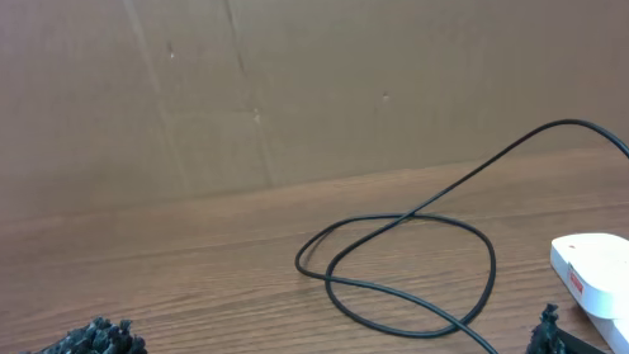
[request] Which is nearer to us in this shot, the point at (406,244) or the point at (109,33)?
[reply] point at (406,244)
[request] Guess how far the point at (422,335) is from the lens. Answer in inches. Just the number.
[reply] 12.6
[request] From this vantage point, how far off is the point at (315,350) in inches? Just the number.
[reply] 13.0
